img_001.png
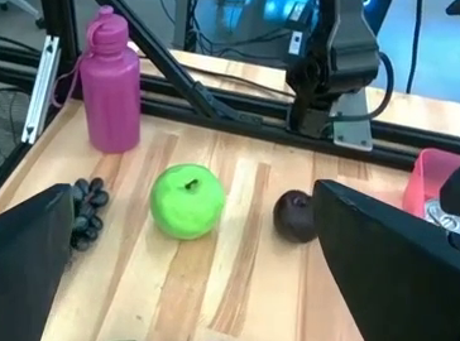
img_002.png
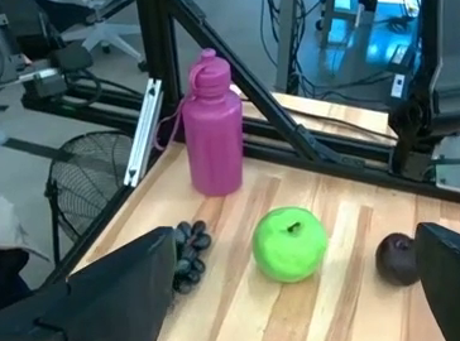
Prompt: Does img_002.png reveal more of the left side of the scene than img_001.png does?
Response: yes

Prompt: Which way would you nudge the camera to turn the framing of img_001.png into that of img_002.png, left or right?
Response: left

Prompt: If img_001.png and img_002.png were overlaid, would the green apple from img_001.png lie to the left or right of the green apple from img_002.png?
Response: left

